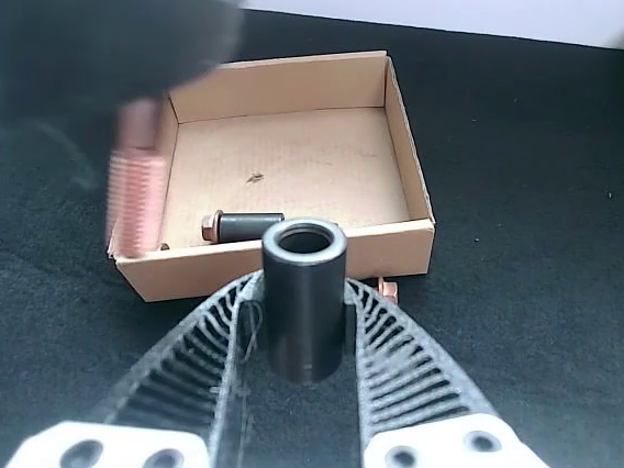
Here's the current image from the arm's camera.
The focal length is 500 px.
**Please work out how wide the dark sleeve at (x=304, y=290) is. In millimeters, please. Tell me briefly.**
A gripper closing on the dark sleeve at (x=304, y=290) needs an opening of about 18 millimeters.

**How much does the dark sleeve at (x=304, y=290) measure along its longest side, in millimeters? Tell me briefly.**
The maximum extent of the dark sleeve at (x=304, y=290) is roughly 40 millimeters.

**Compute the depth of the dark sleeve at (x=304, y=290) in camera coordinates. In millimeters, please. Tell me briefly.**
In this image, the depth of the dark sleeve at (x=304, y=290) is roughly 110 millimeters.

